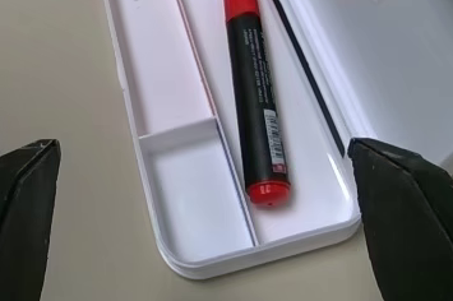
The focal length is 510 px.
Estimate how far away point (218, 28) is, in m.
0.257
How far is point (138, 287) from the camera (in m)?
0.205
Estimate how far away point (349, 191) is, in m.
0.206
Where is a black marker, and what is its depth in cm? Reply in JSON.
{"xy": [253, 105], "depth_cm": 22.0}
